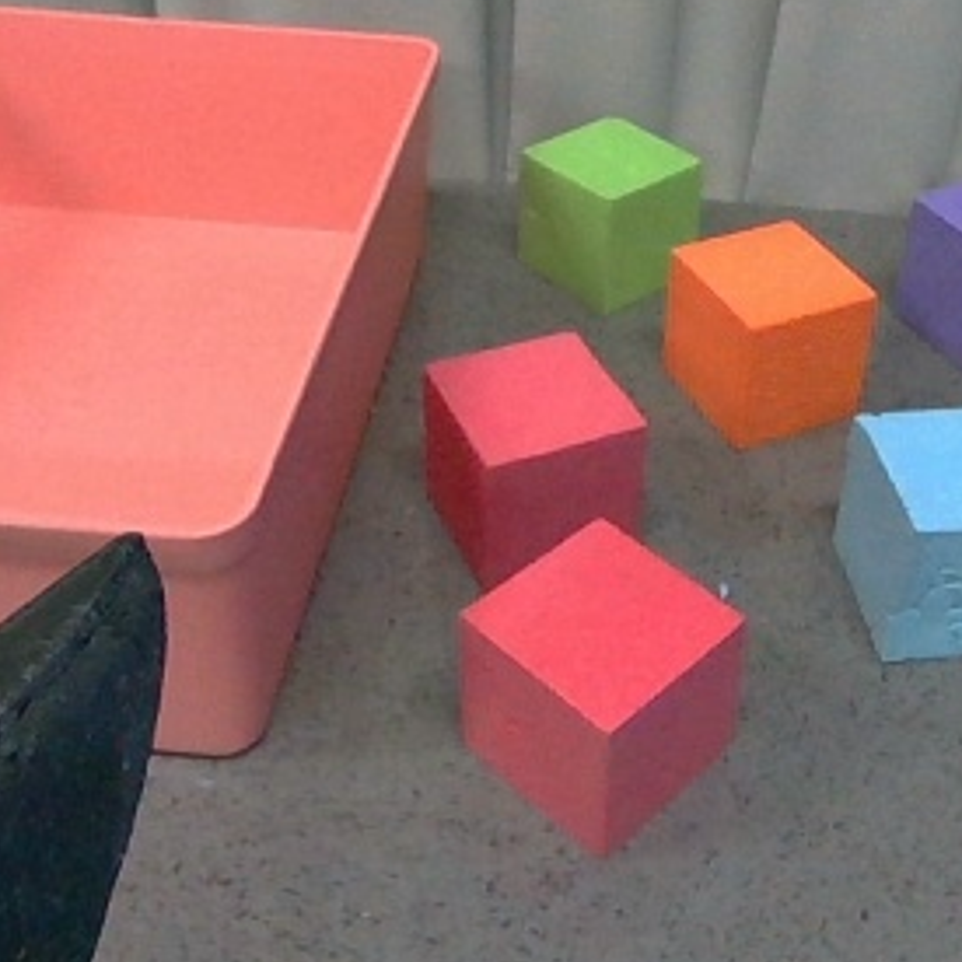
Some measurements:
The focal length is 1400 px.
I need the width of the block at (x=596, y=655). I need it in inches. About 3.2 in.
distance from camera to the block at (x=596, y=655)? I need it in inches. Somewhere near 15.2 in.
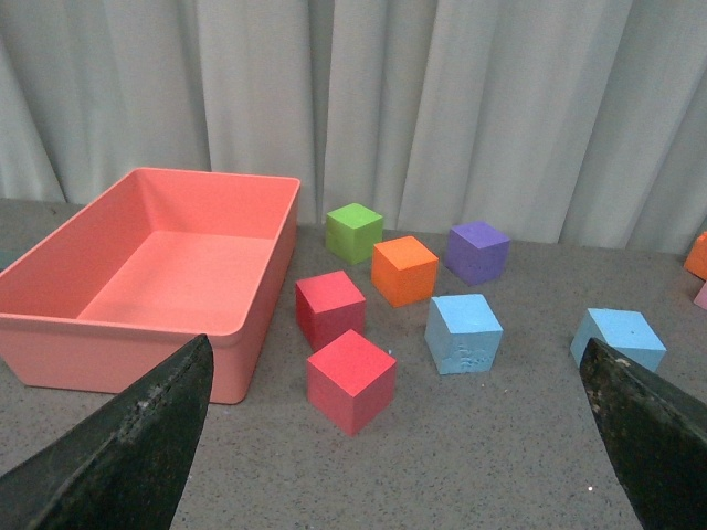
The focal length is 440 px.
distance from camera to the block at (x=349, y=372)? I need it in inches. Somewhere near 15.3 in.
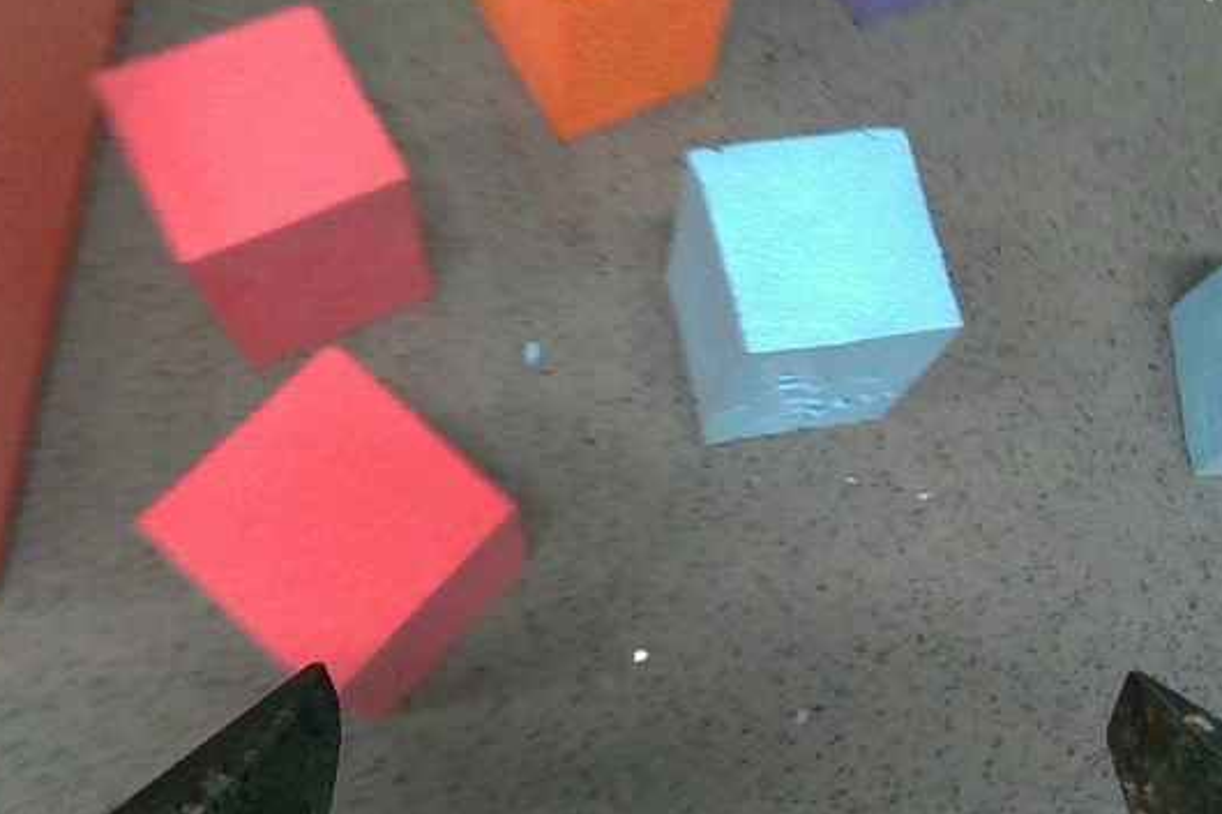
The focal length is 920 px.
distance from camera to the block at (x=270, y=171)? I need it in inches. Somewhere near 9.1 in.
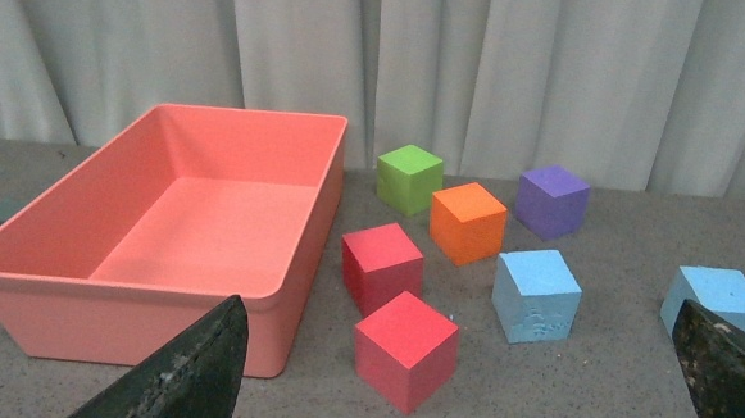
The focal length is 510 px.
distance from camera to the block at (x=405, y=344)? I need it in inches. Somewhere near 15.3 in.
